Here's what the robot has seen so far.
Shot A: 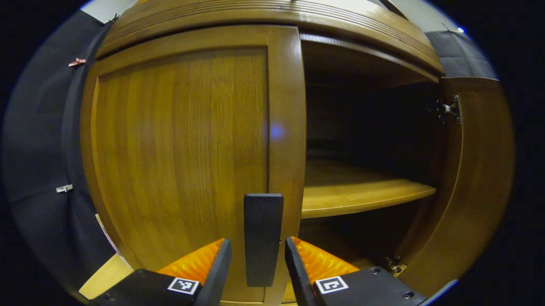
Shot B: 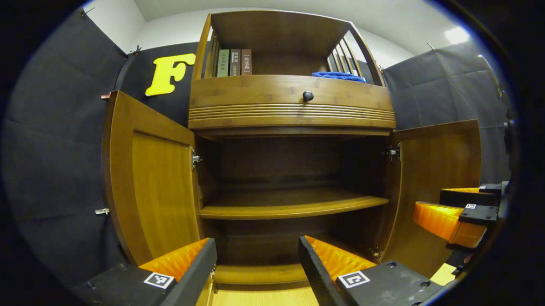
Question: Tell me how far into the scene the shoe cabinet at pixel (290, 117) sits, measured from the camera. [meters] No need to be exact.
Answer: 0.40 metres

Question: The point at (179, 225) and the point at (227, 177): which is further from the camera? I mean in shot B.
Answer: the point at (227, 177)

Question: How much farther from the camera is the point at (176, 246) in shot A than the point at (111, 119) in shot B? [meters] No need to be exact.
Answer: 0.07 metres

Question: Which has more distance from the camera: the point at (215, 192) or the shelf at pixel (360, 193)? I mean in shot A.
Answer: the shelf at pixel (360, 193)

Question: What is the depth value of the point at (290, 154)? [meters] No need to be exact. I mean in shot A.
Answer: 0.15 metres

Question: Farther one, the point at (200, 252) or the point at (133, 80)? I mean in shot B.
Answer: the point at (133, 80)

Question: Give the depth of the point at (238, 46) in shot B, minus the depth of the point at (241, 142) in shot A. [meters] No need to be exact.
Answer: 0.55 metres

